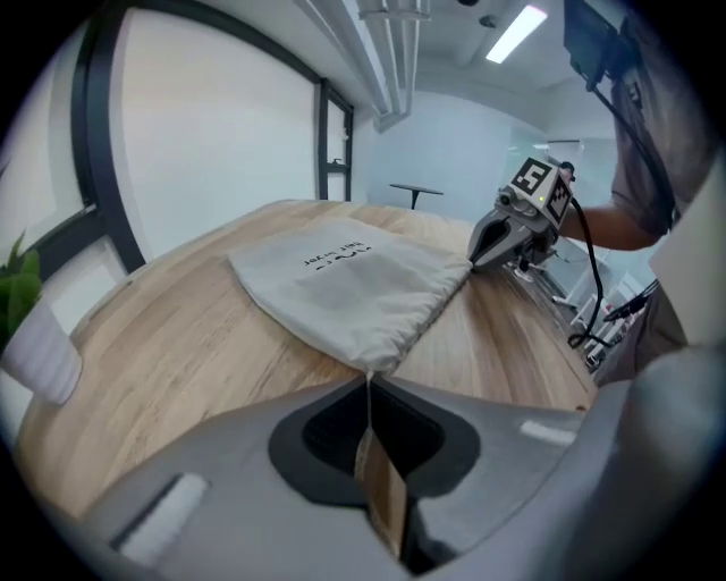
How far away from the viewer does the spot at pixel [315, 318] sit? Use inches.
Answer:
5.5 in.
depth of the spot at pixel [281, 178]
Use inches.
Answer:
40.5 in, roughly.
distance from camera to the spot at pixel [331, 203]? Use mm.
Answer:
561 mm, roughly.
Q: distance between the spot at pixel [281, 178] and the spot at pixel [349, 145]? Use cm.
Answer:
Straight line: 146.8 cm.
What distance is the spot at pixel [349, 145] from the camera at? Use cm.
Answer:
The spot at pixel [349, 145] sits about 185.8 cm away.
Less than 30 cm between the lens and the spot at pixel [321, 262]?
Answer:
Yes
